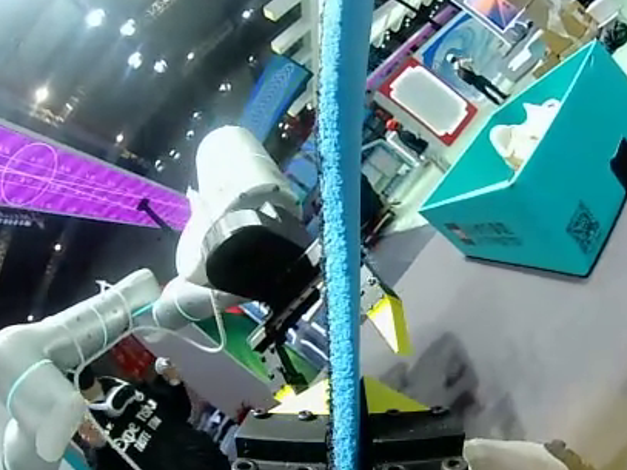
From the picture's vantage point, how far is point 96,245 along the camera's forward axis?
21.729 feet

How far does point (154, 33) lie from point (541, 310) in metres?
6.652

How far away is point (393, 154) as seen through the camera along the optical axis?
757.0cm

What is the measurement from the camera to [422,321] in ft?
1.932

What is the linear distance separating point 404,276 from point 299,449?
90.5 cm

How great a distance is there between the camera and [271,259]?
10.23 inches

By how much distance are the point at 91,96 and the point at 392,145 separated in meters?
6.641

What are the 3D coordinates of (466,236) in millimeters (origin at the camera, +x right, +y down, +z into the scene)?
(250, 0, 497)

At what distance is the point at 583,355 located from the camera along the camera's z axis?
199 millimetres

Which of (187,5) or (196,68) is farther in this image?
(196,68)

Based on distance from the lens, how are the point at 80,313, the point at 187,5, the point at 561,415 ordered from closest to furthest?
the point at 561,415
the point at 80,313
the point at 187,5

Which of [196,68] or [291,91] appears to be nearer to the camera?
[196,68]

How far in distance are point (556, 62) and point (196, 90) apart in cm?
680.9

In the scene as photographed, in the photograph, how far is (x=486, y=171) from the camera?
0.613 metres

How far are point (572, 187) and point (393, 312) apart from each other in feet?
0.775

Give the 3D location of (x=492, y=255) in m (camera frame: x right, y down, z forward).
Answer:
(0.281, 0.028, 0.460)

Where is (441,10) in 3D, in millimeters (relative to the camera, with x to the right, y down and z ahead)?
(2999, -5799, 6367)

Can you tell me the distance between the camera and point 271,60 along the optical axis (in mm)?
7137

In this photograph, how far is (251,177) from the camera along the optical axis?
13.09 inches

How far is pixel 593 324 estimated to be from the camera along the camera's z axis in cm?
20.9

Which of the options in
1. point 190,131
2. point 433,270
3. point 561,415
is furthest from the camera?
point 190,131

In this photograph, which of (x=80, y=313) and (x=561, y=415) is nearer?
(x=561, y=415)

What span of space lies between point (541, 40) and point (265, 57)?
6108mm
